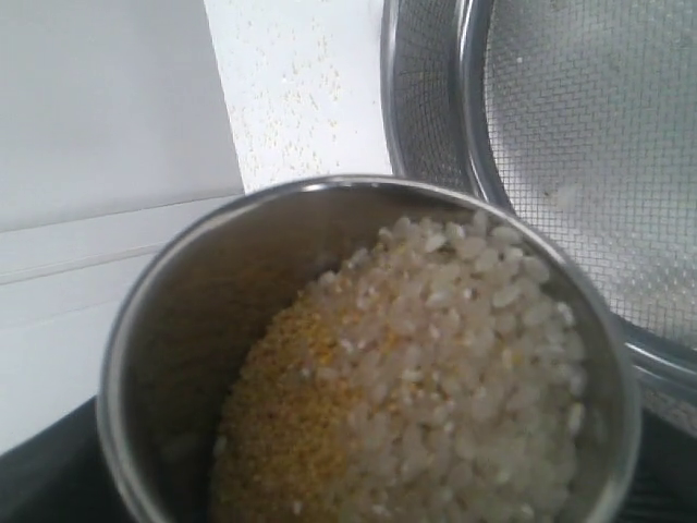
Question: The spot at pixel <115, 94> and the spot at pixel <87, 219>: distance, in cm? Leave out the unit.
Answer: 18.3

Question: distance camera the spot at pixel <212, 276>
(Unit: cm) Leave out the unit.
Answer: 9.9

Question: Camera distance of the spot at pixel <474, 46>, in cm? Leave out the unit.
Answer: 21.5

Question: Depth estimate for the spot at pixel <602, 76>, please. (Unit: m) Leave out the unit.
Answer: 0.186

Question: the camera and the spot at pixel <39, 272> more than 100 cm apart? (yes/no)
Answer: no

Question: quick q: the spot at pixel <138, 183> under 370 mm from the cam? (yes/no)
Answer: no

